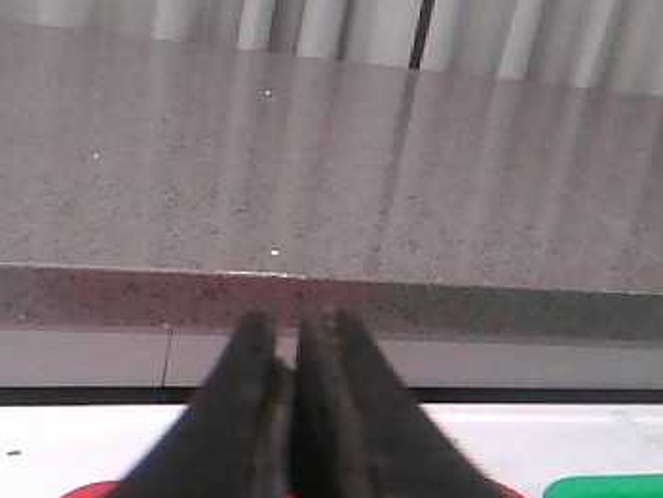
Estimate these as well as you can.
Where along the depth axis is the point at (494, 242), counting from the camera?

I'd say 28.0 inches.

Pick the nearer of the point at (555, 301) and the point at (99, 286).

The nearer one is the point at (99, 286).

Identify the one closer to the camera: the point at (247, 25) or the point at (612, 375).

The point at (612, 375).

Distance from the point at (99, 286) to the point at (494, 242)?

It's about 12.1 inches.

